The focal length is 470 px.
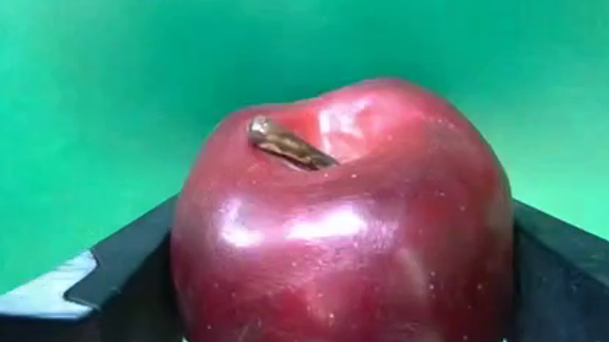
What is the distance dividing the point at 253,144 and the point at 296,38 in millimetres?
43

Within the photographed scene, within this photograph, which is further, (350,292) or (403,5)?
(403,5)

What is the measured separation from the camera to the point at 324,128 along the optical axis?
3.37 inches

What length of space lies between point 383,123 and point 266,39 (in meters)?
0.047

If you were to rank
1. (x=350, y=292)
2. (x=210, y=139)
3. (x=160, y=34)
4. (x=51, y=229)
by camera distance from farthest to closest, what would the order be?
(x=51, y=229)
(x=160, y=34)
(x=210, y=139)
(x=350, y=292)

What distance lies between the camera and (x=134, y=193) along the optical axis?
0.137m

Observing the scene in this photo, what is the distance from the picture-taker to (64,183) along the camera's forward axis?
0.447 ft

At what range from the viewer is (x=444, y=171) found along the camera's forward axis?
0.243ft

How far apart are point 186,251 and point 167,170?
0.199ft

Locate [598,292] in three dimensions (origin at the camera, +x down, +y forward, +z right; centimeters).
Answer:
(1.7, 6.7, 4.1)

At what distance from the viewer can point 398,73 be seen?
0.388ft

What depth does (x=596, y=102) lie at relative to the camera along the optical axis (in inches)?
4.75

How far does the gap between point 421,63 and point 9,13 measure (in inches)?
4.04

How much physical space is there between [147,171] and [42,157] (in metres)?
0.029

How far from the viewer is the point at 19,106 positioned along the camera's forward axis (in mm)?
125

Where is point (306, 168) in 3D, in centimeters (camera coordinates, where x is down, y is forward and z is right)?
(-0.1, 8.1, 0.0)

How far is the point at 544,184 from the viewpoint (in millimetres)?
133

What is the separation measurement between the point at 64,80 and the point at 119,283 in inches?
3.02

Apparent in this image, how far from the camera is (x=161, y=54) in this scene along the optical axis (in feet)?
0.385

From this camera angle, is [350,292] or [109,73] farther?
[109,73]

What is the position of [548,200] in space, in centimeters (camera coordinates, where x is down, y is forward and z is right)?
(0.8, 13.5, 7.0)

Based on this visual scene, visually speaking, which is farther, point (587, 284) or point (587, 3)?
point (587, 3)

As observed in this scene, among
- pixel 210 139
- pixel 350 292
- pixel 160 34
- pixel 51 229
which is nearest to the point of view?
pixel 350 292
